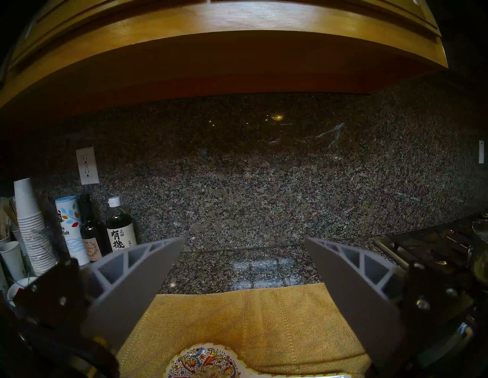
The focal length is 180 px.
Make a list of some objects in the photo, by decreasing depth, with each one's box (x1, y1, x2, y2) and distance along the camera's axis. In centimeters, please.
1. white electrical outlet: [76, 147, 100, 185], 49.3 cm
2. dark glass bottle: [79, 194, 112, 262], 46.3 cm
3. salt canister: [55, 196, 90, 266], 45.6 cm
4. soy sauce bottle: [106, 197, 137, 251], 45.5 cm
5. yellow towel: [117, 284, 371, 377], 29.0 cm

